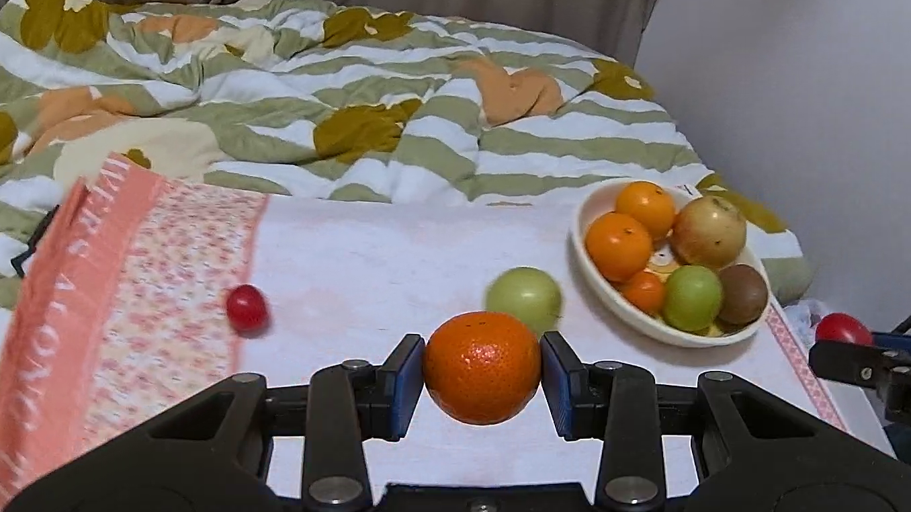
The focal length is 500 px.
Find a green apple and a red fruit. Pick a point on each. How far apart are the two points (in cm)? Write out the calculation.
Green apple: pixel (523, 292), depth ≈ 33.5 cm
Red fruit: pixel (246, 308), depth ≈ 30.4 cm
Gap across the image ≈ 18.3 cm
Depth gap = 33.5 − 30.4 = 3.1 cm
Total distance = √(gap across the image² + depth gap²) = √(18.3² + 3.1²) = 18.6 cm
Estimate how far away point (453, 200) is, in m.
0.73
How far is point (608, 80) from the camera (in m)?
1.16
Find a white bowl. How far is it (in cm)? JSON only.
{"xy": [612, 295], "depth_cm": 36.4}
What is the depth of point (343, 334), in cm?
33.2
